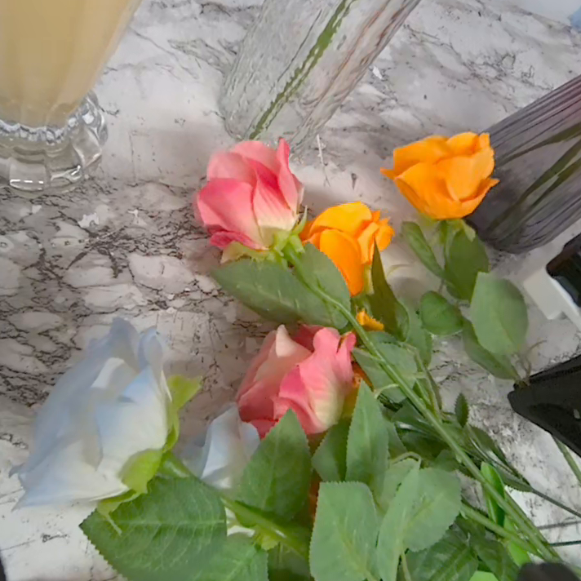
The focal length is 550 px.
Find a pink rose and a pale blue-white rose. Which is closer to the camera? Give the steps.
Pink rose: at (301, 369), depth ≈ 26.5 cm
Pale blue-white rose: at (99, 423), depth ≈ 19.3 cm
Comparison: 19.3 < 26.5
Answer: pale blue-white rose
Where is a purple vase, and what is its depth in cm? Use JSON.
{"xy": [573, 144], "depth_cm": 37.3}
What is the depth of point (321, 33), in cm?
30.7
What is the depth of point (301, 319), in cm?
30.0
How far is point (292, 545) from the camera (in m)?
0.233
